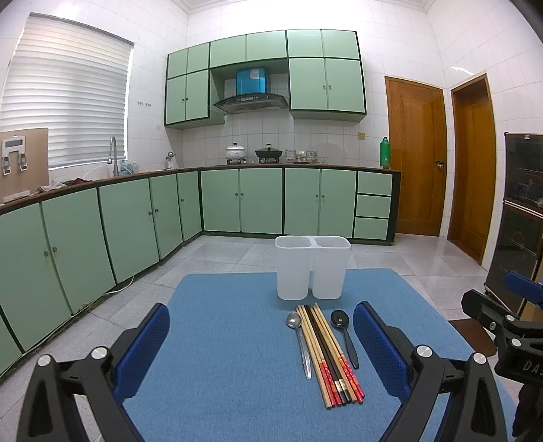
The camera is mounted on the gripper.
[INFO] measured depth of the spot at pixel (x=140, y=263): 1.5m
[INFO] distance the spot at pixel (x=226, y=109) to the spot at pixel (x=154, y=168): 1.1m
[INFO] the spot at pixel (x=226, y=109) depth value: 2.4m
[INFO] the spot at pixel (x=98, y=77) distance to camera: 1.3m
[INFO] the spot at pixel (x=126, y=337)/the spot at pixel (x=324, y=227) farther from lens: the spot at pixel (x=324, y=227)
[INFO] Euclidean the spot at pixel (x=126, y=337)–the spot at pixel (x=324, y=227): 2.3m
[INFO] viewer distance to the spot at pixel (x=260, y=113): 2.6m
